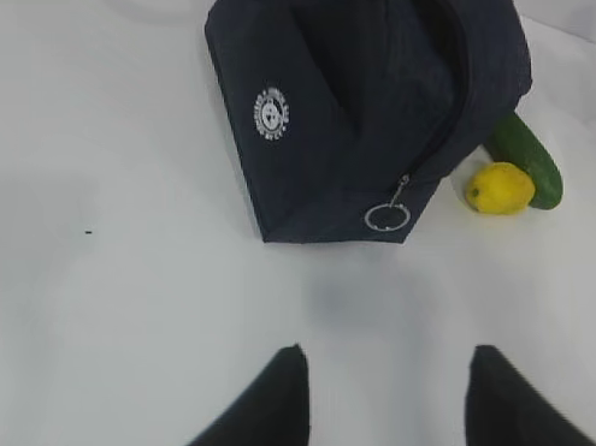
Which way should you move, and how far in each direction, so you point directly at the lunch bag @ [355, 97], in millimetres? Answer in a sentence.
Shift 17 millimetres left and 27 millimetres up.
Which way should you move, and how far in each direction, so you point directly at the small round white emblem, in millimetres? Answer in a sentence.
Shift 75 millimetres left and 8 millimetres up.
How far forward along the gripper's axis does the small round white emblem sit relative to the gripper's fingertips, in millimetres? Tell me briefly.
Approximately 300 millimetres.
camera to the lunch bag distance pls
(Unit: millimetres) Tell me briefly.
Roughly 332 millimetres.
